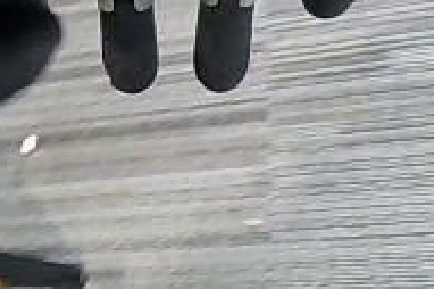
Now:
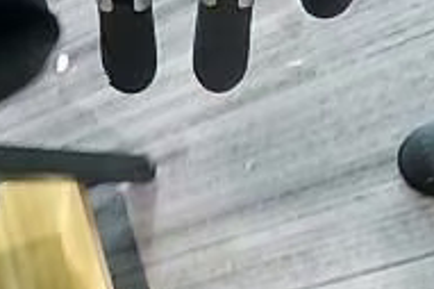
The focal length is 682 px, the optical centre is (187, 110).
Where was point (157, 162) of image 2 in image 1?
[89, 276]
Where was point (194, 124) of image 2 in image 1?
[137, 248]
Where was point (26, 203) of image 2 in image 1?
out of view
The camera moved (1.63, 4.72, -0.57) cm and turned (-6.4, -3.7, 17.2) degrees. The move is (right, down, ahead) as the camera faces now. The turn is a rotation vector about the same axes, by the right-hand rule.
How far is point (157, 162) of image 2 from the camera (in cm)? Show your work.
Match in image 1: (89, 276)
Lens distortion: small
Corrected for the turn = (89, 276) rotated by (6.4, 3.7, -17.2) degrees = (175, 212)
Parallax in y = 212 - 162 = 50 px
Pixels from centre = 212 - 110 = 102 px
Depth = (focal length × move down - pixels from centre × move ahead) / parallax = (682 × 4.72 - 102 × (-0.57)) / 50 = (3219.04 - (-58.14)) / 50 = 3277.18 / 50 = 65.5 cm
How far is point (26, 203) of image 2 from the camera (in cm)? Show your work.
Match in image 1: out of view, so can't triangulate
Depth by eye ≈ 58.9 cm
